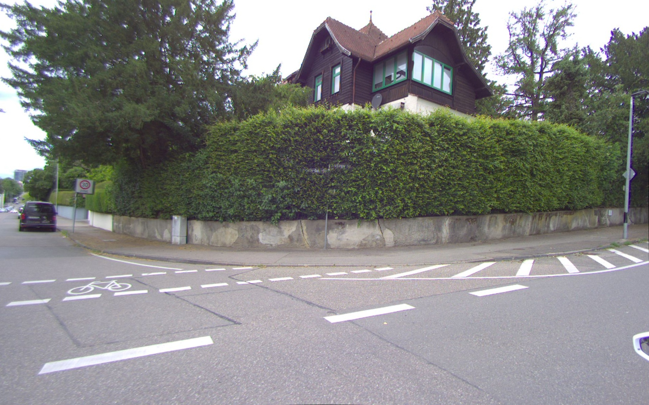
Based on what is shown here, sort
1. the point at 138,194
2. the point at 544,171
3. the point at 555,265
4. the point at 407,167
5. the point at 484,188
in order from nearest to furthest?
the point at 555,265 → the point at 407,167 → the point at 484,188 → the point at 544,171 → the point at 138,194

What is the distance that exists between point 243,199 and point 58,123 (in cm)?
697

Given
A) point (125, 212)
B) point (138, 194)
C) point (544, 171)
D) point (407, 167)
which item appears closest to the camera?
point (407, 167)

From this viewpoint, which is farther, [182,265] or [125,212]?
[125,212]

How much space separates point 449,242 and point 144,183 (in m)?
14.0

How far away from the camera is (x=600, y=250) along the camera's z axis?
11197 millimetres

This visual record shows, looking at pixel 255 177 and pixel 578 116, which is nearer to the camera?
pixel 255 177

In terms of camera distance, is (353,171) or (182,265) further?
(353,171)

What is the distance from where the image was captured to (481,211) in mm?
13354

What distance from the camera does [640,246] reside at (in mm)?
11804

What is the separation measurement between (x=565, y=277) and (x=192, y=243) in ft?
42.1

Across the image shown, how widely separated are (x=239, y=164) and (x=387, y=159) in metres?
5.39

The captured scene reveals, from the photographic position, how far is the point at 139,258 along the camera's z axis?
34.3ft

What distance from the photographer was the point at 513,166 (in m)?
13.4

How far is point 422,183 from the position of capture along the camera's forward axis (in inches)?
466

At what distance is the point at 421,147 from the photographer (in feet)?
38.1

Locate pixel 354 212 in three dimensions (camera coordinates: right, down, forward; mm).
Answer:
(1009, 257, 12380)

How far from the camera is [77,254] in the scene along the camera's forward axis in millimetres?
11220

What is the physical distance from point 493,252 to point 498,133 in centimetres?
518

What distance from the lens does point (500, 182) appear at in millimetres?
13296

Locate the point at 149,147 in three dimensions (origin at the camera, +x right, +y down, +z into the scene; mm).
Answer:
(-8085, -2534, 15171)

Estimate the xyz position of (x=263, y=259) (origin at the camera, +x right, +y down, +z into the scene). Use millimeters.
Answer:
(-1839, 1516, 9613)

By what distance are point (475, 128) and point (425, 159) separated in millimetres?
2847
